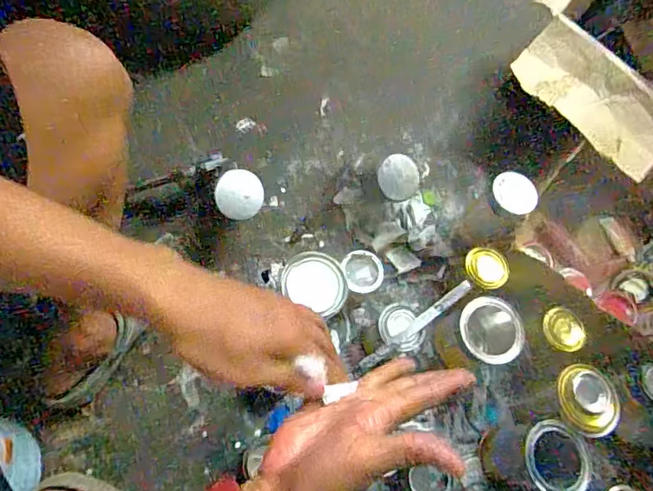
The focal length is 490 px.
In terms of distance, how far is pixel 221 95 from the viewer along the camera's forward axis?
100.2 cm

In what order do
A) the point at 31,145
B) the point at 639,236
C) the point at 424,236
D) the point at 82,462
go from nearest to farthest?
the point at 31,145, the point at 82,462, the point at 424,236, the point at 639,236

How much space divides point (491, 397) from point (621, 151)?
0.52 metres

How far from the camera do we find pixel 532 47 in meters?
0.94

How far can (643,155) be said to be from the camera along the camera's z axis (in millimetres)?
930

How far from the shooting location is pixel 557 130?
970 millimetres

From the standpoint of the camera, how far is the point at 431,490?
2.437 feet

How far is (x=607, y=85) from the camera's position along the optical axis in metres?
0.94

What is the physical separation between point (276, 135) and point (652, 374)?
0.78 m

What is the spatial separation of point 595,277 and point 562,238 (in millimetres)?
97

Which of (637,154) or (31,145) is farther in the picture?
(637,154)

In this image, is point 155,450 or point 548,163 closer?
point 155,450

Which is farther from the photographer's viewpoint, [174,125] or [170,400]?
[174,125]

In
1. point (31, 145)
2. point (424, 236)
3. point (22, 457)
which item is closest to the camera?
point (31, 145)

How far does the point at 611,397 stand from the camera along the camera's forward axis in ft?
2.45

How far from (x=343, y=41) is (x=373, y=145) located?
28.6 cm

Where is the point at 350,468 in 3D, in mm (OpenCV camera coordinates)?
(15, 141, 313)

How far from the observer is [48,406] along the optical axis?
697 millimetres

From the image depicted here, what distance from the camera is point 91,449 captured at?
74.5 cm

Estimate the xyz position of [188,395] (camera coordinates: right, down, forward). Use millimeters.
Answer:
(-223, 243, 801)

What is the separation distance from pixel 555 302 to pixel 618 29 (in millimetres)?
760

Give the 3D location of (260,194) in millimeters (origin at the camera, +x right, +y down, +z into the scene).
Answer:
(-108, -84, 807)

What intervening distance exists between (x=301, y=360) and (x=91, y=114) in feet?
1.04
